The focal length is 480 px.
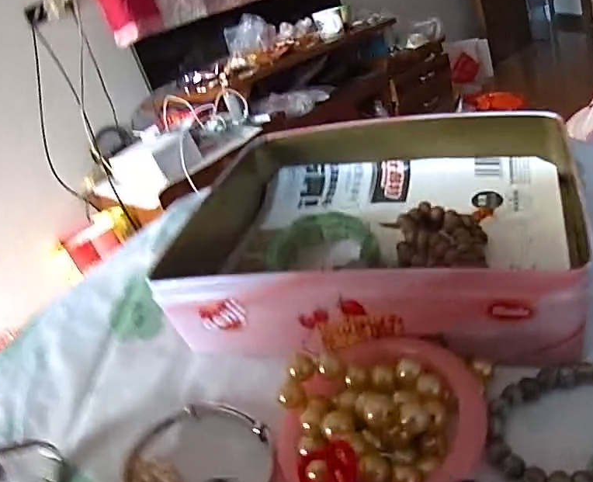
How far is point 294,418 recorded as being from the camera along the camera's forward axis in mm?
166

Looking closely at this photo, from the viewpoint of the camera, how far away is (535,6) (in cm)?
319.0

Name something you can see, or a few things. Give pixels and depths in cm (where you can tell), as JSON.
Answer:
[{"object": "pink bangle", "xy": [466, 438]}, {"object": "silver bangle", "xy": [265, 438]}, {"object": "open pink tin", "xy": [374, 313], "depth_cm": 17.6}]

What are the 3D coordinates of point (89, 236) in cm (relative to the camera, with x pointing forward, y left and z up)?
(128.1, 58.9, 4.1)

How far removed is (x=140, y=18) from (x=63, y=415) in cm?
133.1

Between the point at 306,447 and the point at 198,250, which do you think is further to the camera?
the point at 198,250

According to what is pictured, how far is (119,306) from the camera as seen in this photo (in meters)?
0.29

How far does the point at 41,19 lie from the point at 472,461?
158.5cm

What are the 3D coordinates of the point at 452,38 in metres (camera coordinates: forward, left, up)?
(2.581, -0.879, 1.271)

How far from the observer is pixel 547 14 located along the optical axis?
10.626 ft

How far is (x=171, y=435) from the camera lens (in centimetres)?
19.2

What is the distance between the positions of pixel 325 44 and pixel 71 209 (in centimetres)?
91.9

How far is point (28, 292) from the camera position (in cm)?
133.6

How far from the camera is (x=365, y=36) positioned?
1.51 m

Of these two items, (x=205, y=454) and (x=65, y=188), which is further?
(x=65, y=188)

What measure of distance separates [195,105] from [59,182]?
1.561 feet

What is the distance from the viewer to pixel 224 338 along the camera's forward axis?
21.8cm

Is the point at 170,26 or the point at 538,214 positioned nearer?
the point at 538,214
